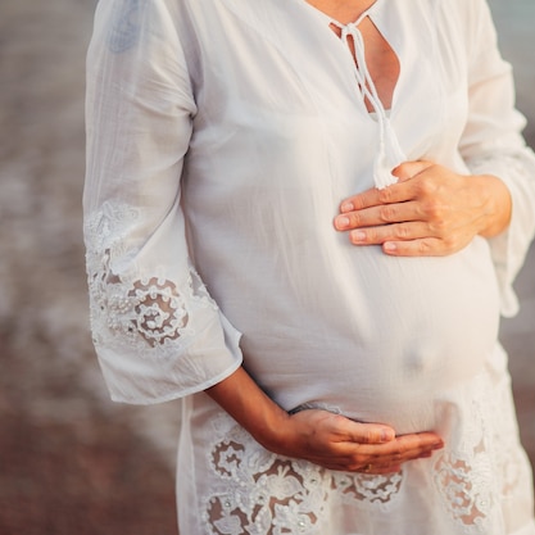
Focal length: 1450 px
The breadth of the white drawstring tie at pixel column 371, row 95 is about 0.01 metres.
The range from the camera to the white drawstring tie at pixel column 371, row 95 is 1.50 metres.
